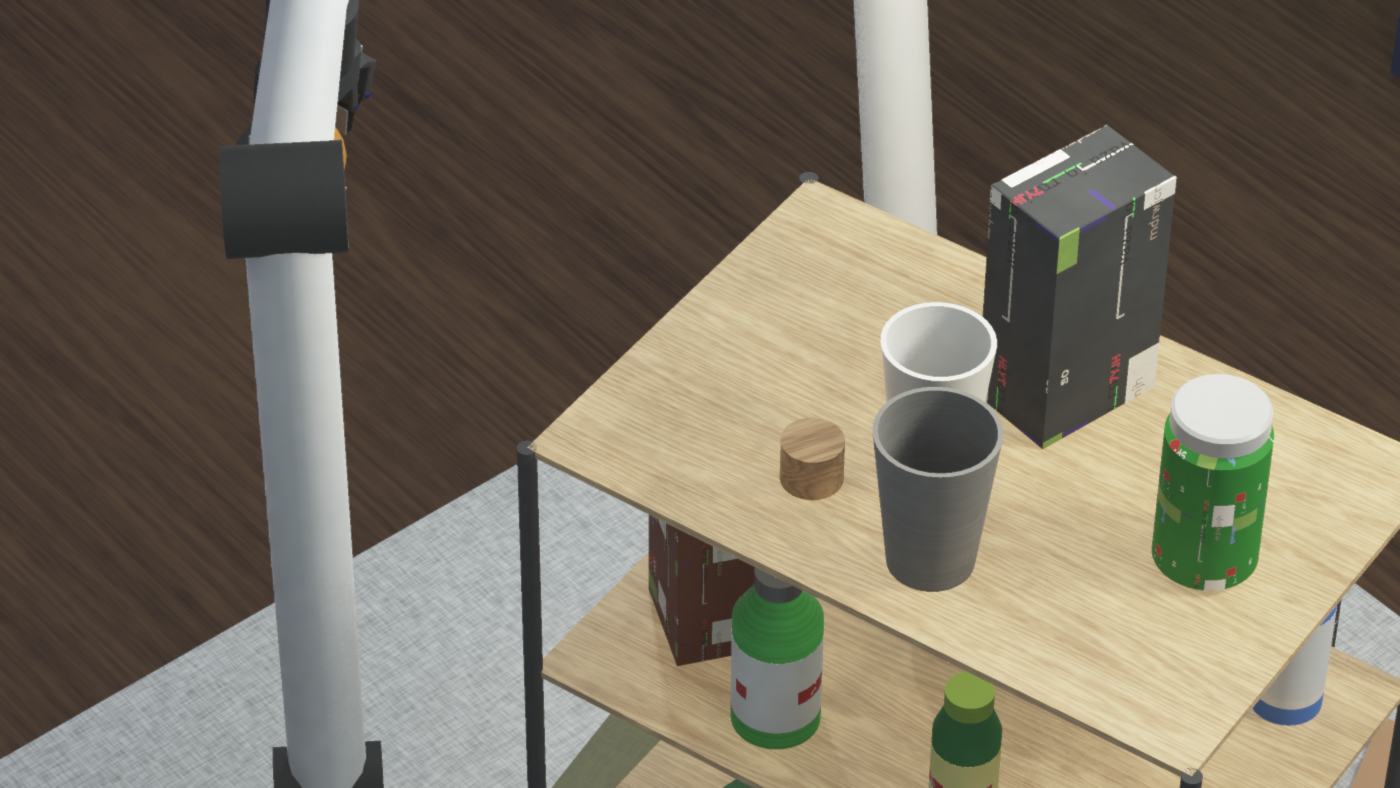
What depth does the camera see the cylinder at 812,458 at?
261 centimeters

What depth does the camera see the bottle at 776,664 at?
269 centimeters

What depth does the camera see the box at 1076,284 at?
258 centimeters

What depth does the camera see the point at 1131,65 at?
456 centimeters

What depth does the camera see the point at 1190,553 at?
255 centimeters

